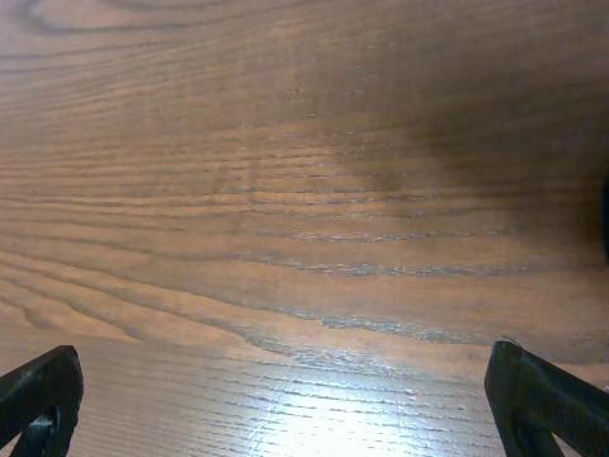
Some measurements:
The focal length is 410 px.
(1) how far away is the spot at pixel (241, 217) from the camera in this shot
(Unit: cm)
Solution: Approx. 22.9 centimetres
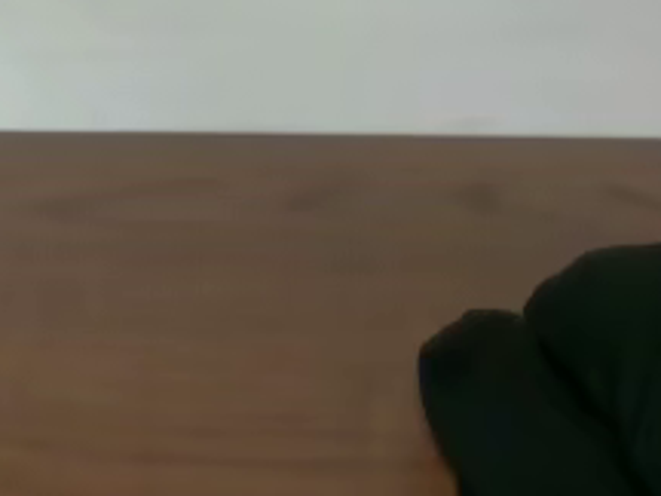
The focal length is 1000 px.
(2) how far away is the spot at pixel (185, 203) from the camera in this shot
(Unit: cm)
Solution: Approx. 53.3 centimetres
